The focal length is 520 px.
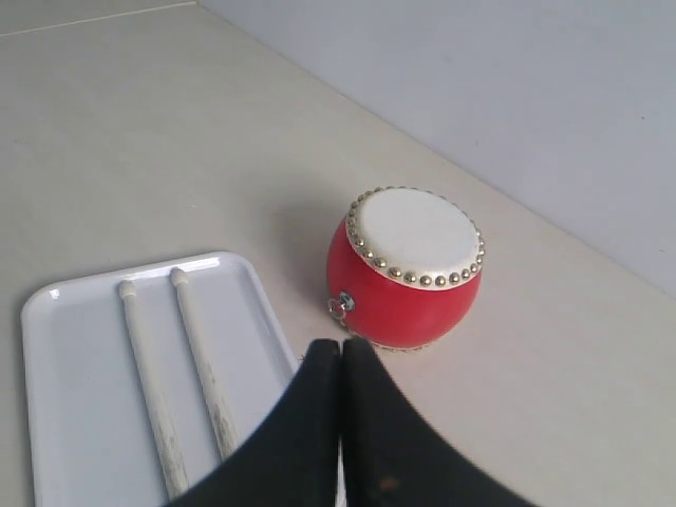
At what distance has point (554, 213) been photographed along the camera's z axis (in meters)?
0.648

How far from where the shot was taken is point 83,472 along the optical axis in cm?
35.2

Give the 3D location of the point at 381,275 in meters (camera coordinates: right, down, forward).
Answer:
(0.036, 0.033, 0.407)

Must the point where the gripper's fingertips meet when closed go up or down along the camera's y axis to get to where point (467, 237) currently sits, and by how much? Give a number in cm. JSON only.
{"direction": "up", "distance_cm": 3.0}

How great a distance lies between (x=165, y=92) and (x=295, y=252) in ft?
1.085

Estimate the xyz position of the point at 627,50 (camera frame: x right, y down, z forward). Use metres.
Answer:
(0.284, -0.178, 0.512)

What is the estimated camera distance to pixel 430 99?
69.6 cm

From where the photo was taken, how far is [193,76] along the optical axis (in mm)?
753

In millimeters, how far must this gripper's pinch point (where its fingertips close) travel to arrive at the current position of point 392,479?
54

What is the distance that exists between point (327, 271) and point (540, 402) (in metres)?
0.219

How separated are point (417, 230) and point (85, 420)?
0.948 feet

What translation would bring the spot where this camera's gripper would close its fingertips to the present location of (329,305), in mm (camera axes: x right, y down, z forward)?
(-8, 30, 332)

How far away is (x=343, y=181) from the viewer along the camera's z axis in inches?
25.30

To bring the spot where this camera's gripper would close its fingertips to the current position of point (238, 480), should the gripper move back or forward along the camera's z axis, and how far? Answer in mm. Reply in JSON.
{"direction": "back", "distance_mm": 54}

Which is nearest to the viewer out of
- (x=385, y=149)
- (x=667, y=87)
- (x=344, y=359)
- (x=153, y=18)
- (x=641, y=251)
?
(x=344, y=359)

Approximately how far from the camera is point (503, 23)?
0.584 metres

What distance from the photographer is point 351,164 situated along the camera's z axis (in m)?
0.671

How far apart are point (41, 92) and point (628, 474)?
0.749 meters

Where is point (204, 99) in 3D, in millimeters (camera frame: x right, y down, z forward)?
(-180, -182, 715)

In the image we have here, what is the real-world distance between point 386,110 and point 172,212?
0.357m

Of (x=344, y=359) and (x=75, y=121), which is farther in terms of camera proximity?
(x=75, y=121)

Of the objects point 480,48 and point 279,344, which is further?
point 480,48

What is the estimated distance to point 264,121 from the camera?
0.704m

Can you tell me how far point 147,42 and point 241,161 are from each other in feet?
1.026

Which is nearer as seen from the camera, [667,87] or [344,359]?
[344,359]

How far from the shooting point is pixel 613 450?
442 mm

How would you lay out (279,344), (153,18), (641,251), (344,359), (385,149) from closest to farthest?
(344,359)
(279,344)
(641,251)
(385,149)
(153,18)
